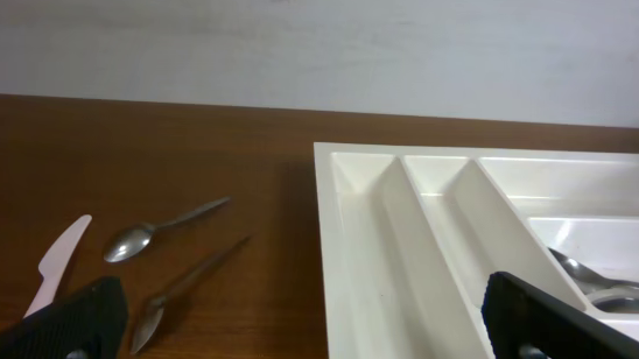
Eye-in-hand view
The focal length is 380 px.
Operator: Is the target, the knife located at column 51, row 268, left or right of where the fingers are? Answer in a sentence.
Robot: With the gripper as reference, the knife located at column 51, row 268 sits to the left.
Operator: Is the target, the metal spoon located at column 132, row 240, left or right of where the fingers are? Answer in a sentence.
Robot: With the gripper as reference, the metal spoon located at column 132, row 240 sits to the left.
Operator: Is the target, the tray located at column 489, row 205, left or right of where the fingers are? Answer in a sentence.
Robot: With the gripper as reference, the tray located at column 489, row 205 sits to the right.
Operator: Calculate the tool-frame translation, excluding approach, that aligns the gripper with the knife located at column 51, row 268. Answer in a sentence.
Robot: The alignment correction needed for the knife located at column 51, row 268 in the tool frame is 8.3 inches left and 5.7 inches down.
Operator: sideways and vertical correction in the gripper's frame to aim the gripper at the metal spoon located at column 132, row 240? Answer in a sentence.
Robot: The sideways and vertical offset from the gripper's axis to the metal spoon located at column 132, row 240 is 6.0 inches left and 5.3 inches down.
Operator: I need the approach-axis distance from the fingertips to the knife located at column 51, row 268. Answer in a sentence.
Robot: The approach depth from the fingertips to the knife located at column 51, row 268 is about 6.6 inches.
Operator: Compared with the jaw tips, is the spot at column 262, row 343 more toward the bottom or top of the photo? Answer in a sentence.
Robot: The spot at column 262, row 343 is closer to the bottom edge than the jaw tips.
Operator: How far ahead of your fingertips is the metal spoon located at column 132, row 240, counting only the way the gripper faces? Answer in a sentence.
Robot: The axial distance from the jaws to the metal spoon located at column 132, row 240 is 7.5 inches.
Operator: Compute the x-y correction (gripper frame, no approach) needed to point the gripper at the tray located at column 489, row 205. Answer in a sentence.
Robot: To line the gripper up with the tray located at column 489, row 205 in its own frame, it should move 6.9 inches right and 5.1 inches down.
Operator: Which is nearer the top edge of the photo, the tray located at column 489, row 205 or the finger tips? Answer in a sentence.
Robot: The tray located at column 489, row 205 is nearer the top of the photo than the finger tips.
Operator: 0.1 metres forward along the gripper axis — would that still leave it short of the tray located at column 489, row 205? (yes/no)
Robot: yes
